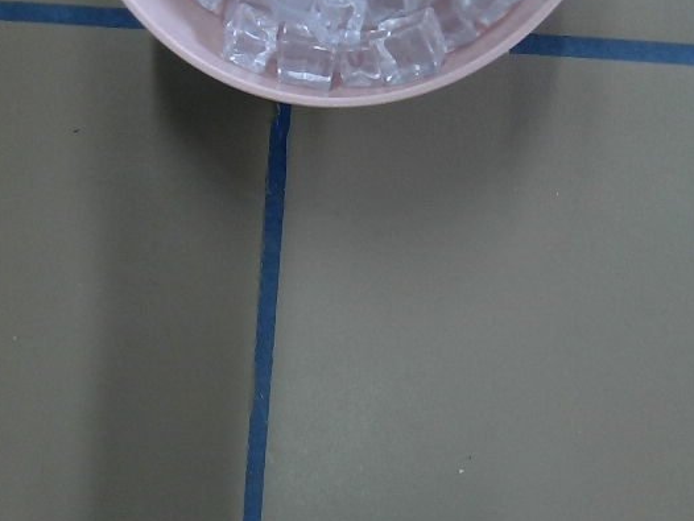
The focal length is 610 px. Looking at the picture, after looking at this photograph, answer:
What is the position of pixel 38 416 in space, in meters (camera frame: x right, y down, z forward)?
(-0.178, 0.090, 0.351)

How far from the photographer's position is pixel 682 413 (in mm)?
339

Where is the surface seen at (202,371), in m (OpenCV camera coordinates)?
(-0.082, 0.063, 0.345)

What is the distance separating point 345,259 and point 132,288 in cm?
12.0

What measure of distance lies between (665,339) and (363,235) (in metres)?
0.172

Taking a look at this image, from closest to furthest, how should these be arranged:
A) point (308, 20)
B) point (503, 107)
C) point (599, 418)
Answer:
point (308, 20) < point (503, 107) < point (599, 418)

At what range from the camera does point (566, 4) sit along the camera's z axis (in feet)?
1.023

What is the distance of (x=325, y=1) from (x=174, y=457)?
259mm

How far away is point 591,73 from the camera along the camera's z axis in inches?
12.43

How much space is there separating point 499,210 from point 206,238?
16.0 centimetres

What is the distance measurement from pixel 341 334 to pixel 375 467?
7.9 cm

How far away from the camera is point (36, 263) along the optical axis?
1.113 ft

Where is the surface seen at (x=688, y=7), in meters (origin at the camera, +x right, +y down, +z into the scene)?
(0.174, -0.129, 0.310)

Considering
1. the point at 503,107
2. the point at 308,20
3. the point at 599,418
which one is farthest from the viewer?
the point at 599,418

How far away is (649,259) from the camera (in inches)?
12.93

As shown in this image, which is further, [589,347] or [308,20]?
[589,347]

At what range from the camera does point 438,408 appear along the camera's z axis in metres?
0.343

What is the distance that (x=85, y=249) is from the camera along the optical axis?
1.107 ft

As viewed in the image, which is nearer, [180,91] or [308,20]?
[308,20]

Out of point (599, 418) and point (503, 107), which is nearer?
point (503, 107)

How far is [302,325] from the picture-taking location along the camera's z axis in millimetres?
339

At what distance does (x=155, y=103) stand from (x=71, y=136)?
50 millimetres

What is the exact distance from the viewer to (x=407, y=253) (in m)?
0.332
